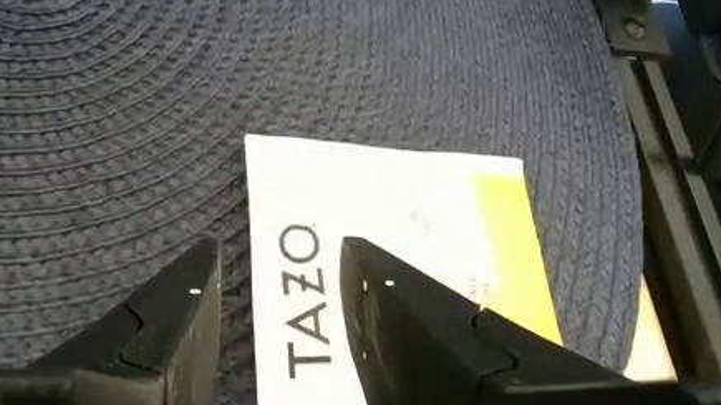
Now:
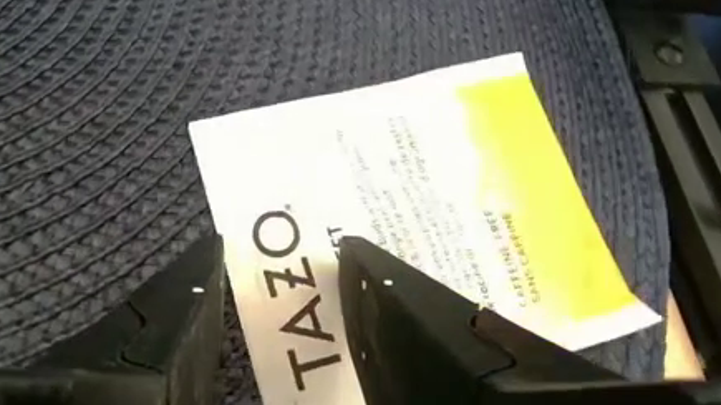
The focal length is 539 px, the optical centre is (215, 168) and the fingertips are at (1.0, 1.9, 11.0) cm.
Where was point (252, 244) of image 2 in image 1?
[277, 248]
